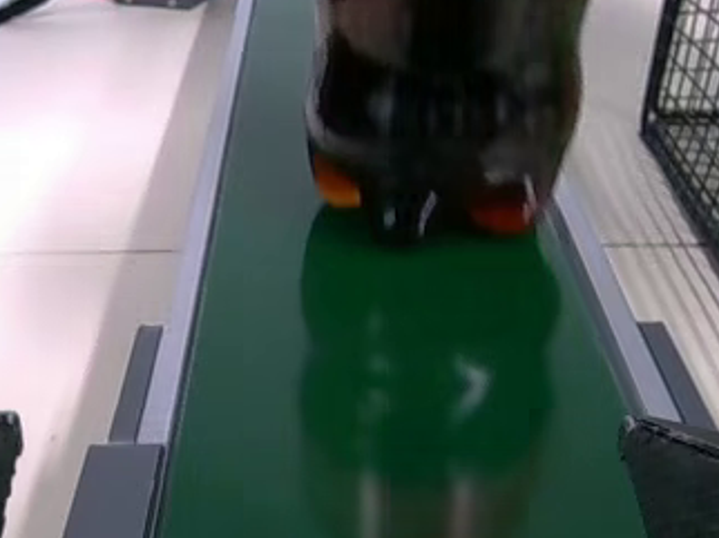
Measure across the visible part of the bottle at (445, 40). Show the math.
Actual size ≈ 5.2 cm
Opposite edges: (320, 40), (577, 40)
Size in pixels = 577 - 320 = 257 px
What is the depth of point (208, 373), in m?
0.167
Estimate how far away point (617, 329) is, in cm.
16.7
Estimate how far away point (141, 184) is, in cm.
36.4
